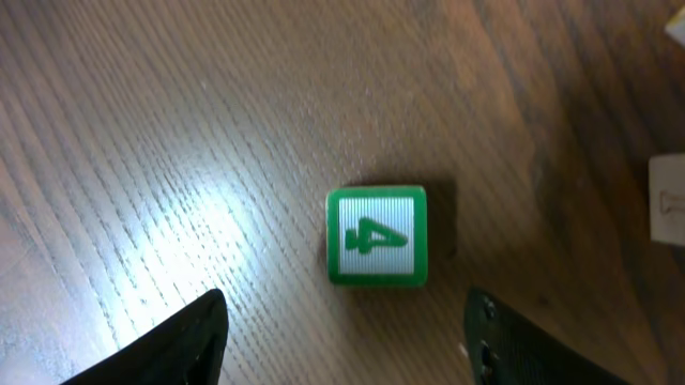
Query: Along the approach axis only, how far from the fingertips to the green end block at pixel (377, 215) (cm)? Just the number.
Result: 1.9
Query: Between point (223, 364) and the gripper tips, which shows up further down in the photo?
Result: point (223, 364)
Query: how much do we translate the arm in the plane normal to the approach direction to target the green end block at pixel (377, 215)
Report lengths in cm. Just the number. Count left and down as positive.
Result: (-1.1, -2.2)
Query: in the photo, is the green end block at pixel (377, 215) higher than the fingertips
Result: yes
